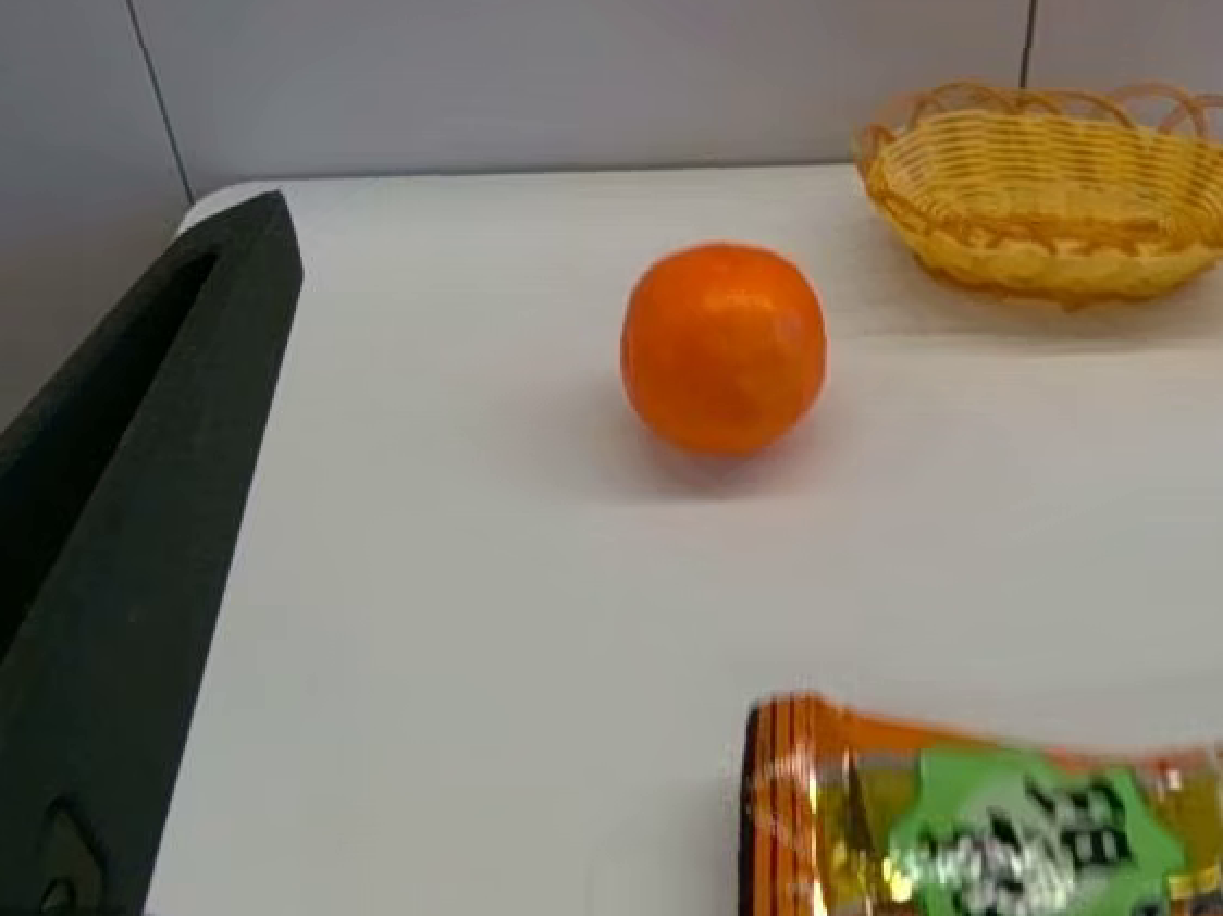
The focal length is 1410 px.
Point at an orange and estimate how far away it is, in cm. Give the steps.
Location: (725, 344)
Edges: (723, 242), (723, 458)
Span in the image = 458 - 242 = 216 px
Physical span: about 7.8 cm
Depth = focal length * physical span / span in the image = 1410 * 7.8 / 216 = 50.9 cm
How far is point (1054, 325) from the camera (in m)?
0.59
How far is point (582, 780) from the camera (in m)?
0.43
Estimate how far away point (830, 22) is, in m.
0.64
